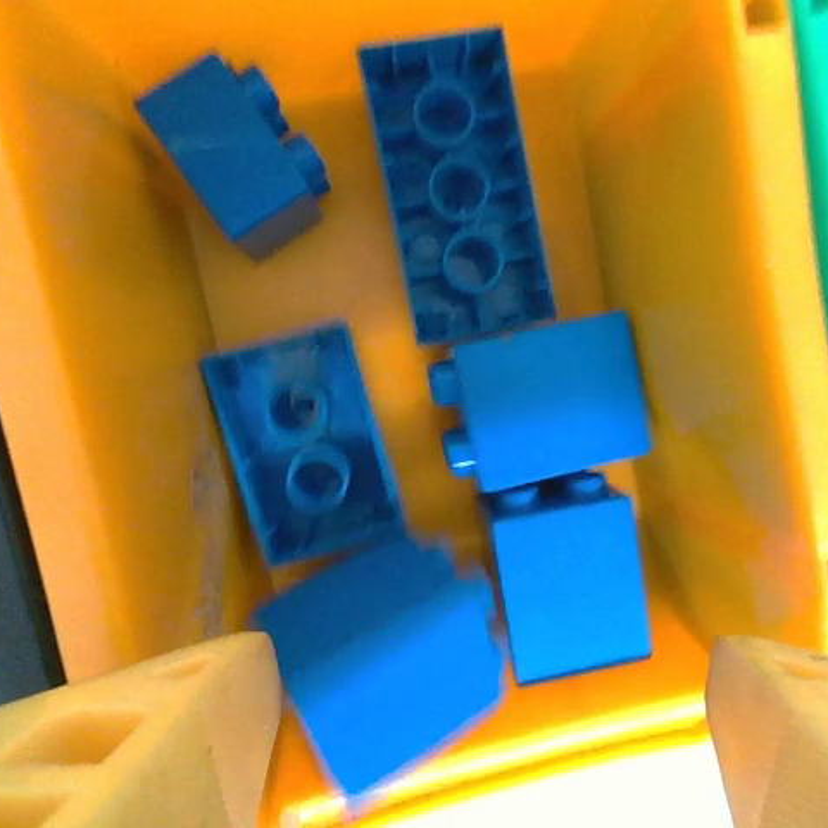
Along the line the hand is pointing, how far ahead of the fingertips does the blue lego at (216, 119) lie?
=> 7.3 cm
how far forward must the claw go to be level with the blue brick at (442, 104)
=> 9.3 cm
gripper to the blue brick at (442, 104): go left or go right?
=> Left
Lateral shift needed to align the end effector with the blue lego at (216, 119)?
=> Left 5.3 cm
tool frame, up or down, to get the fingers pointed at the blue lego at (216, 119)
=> Up
